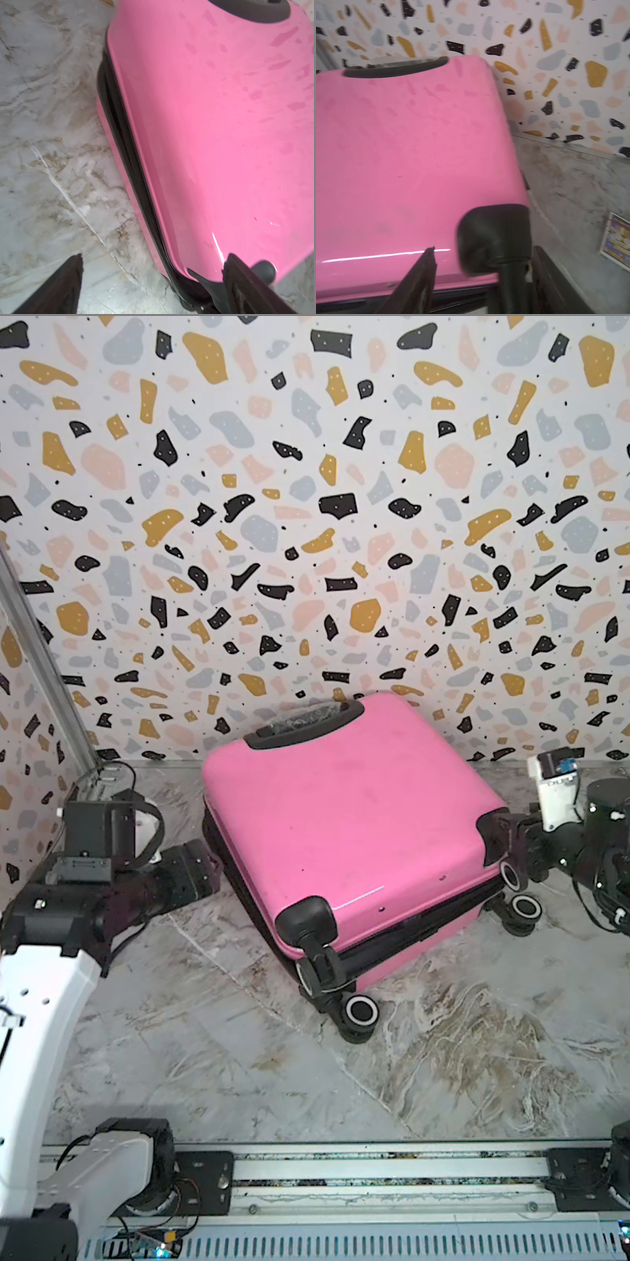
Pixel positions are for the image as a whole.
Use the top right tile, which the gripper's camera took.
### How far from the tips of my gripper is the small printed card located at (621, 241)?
The small printed card located at (621, 241) is 0.370 meters away.

